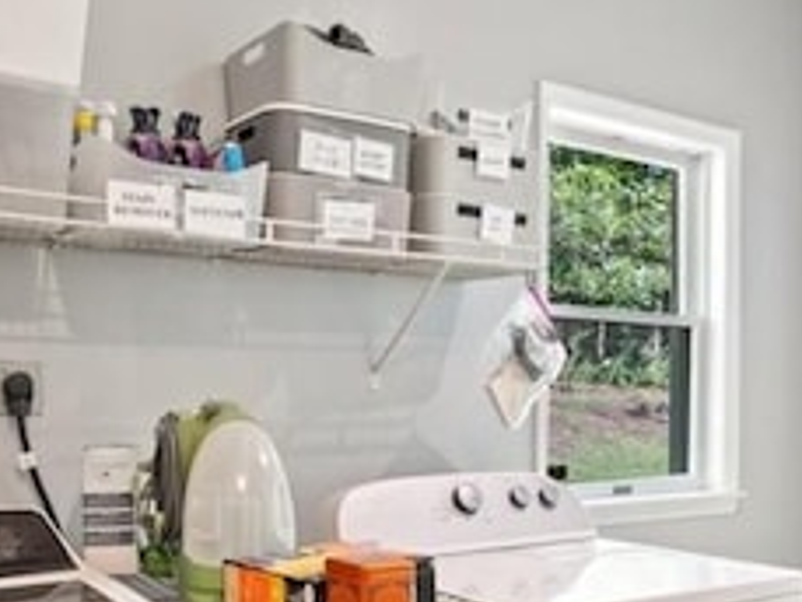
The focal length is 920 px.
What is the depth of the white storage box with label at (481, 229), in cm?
198.3
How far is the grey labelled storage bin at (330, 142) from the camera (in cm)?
183.3
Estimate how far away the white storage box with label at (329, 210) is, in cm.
179.2
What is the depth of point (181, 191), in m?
1.609
